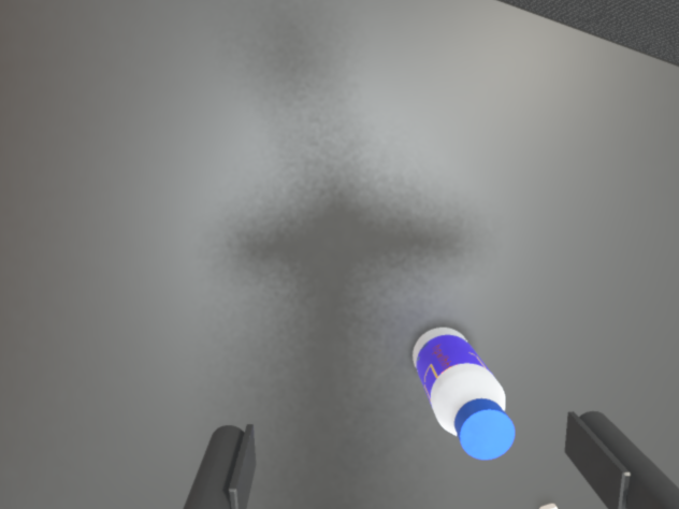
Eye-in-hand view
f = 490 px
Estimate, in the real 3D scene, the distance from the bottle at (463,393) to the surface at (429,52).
22.2 cm.
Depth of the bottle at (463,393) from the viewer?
28.5 cm.
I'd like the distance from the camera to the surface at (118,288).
35.8 cm.
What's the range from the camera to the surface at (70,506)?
39.3 cm.
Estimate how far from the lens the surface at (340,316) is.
36.7 cm.
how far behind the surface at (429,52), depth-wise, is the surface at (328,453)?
5.9 cm.
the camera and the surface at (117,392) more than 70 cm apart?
Nope.
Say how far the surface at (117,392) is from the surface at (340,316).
17.9 cm.
